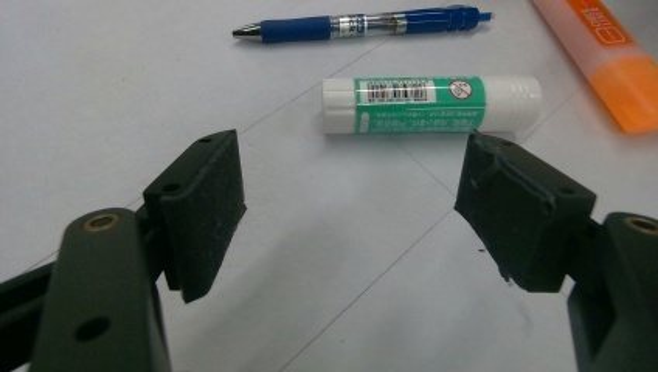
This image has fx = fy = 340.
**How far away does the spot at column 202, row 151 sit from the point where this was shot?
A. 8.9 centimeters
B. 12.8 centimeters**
A

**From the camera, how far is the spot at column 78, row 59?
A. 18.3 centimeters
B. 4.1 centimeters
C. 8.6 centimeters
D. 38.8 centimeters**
A

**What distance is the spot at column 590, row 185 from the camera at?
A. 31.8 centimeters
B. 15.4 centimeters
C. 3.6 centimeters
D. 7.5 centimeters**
B

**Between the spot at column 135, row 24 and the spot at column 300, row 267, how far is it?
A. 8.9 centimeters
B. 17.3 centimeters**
B

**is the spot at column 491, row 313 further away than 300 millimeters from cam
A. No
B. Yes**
A

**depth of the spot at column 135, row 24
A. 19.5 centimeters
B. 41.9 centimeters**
A

